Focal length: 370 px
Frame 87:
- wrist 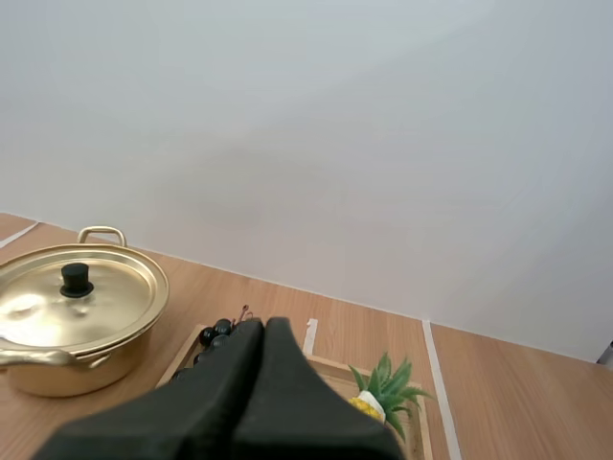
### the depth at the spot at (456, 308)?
53.8 cm

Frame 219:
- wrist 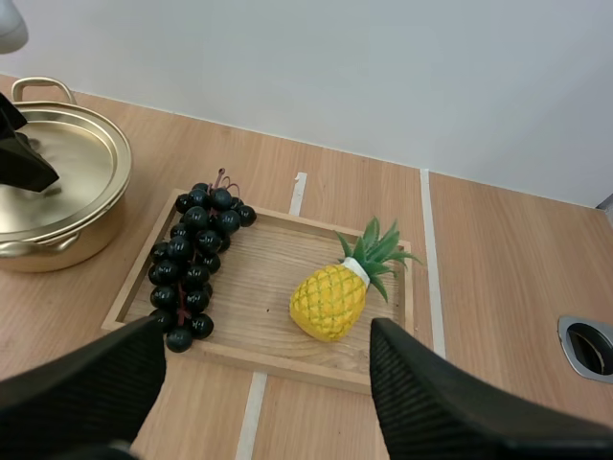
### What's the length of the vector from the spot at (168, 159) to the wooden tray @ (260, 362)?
27.9 cm

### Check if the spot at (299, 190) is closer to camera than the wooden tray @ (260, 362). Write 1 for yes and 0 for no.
0

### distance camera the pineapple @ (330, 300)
30.1 cm

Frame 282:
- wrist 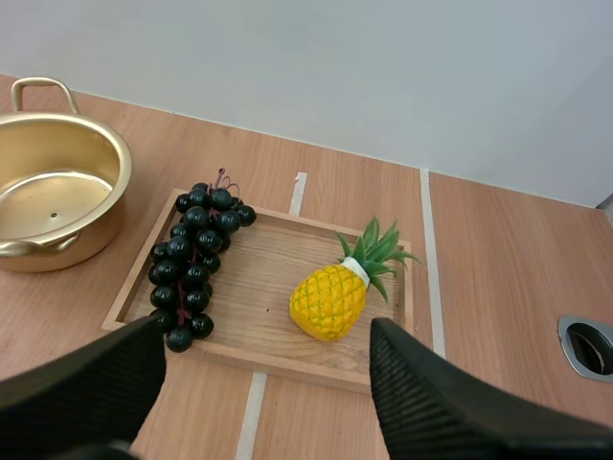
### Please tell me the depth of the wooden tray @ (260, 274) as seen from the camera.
36.9 cm

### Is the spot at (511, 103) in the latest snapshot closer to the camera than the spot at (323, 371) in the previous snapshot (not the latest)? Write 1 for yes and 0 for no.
0

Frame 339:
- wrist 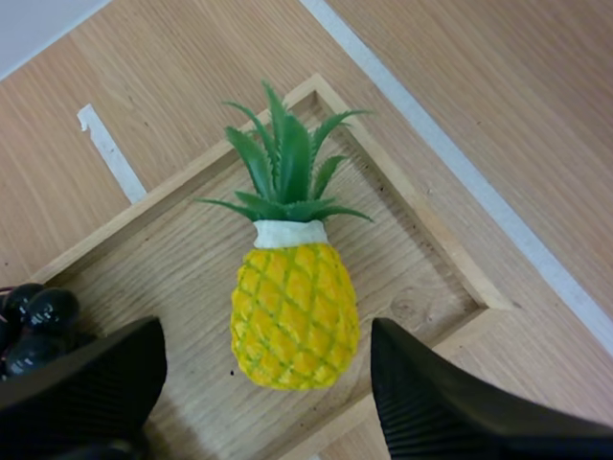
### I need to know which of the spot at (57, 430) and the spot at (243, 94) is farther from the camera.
the spot at (243, 94)

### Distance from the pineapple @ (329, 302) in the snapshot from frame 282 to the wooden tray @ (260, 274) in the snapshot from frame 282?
9.6 cm

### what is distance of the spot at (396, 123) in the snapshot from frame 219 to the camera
46.9 cm

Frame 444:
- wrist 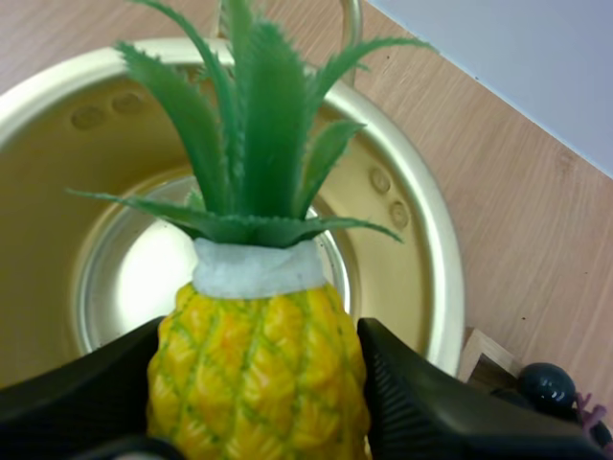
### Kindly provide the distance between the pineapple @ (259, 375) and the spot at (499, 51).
27.3 cm

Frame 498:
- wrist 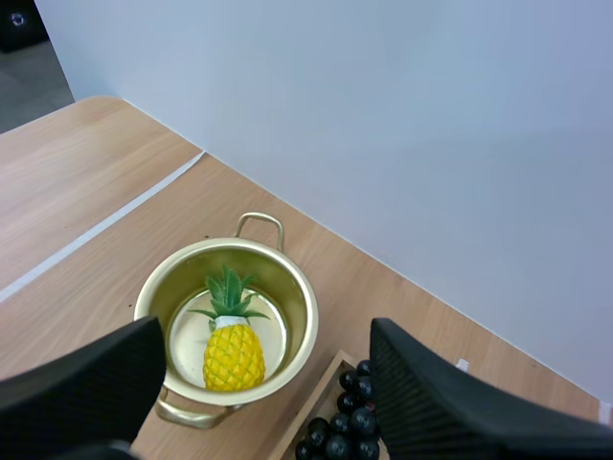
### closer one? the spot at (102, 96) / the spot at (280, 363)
the spot at (280, 363)

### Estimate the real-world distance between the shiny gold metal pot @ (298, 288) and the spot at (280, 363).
7.5 cm

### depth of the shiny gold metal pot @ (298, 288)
38.7 cm

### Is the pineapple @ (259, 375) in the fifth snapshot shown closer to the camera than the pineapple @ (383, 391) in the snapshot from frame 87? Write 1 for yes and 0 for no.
1

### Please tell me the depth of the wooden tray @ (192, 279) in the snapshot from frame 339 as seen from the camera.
21.2 cm

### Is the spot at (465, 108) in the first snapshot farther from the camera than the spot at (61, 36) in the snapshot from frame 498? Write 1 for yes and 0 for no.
0

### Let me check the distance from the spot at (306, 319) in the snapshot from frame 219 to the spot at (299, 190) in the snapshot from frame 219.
19.7 cm

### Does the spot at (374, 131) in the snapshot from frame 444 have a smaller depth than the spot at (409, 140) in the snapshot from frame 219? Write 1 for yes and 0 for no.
1

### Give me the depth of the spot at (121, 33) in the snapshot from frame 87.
43.5 cm

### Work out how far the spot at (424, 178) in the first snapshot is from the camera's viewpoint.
46.4 cm

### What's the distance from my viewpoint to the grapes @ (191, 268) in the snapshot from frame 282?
31.4 cm

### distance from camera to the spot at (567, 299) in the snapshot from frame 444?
21.2 cm

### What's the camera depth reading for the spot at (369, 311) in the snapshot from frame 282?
36.5 cm

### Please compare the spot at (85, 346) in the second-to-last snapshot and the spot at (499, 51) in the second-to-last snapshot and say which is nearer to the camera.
the spot at (85, 346) in the second-to-last snapshot

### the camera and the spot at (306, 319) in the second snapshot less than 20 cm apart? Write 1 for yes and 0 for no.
0

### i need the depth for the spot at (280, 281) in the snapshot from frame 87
56.3 cm

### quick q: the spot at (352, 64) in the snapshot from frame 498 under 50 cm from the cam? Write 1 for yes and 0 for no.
1

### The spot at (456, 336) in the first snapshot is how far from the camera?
53.3 cm

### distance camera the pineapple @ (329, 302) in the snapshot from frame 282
30.0 cm

